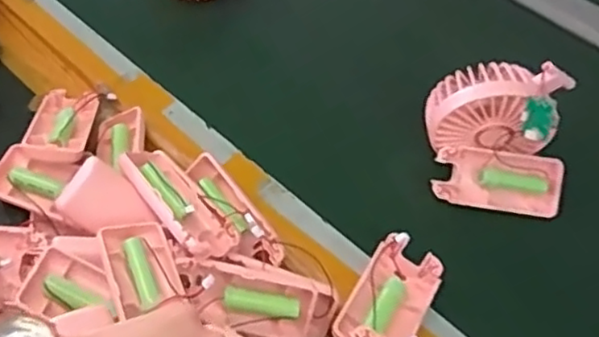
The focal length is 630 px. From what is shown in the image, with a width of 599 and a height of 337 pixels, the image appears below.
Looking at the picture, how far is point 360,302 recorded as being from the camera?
452 millimetres

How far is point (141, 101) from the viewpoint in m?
0.515

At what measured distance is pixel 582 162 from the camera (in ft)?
2.065

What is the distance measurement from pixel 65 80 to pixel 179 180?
15.3cm

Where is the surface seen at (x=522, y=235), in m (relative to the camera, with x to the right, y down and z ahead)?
(0.190, 0.056, 0.633)

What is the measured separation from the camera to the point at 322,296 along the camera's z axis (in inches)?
17.33

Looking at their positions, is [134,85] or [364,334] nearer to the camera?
[364,334]

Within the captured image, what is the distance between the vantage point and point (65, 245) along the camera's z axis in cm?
40.4

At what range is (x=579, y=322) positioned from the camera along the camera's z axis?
617mm

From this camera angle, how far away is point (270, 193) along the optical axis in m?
0.492

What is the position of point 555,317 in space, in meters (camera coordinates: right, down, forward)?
(0.210, 0.123, 0.622)

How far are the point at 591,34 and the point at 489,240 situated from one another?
0.224m

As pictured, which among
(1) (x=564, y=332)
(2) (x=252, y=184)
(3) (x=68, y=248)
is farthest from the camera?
(1) (x=564, y=332)

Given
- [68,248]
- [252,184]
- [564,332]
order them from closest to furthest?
[68,248], [252,184], [564,332]

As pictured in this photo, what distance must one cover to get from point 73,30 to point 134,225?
0.234m

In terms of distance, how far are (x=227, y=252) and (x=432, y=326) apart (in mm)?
145

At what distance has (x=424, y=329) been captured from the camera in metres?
0.459

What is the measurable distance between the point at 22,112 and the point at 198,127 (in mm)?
149

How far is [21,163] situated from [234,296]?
7.23 inches

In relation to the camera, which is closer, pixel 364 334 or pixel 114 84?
pixel 364 334

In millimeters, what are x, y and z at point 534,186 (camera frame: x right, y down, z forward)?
(173, 10, 539)

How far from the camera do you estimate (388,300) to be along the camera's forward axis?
1.506 feet
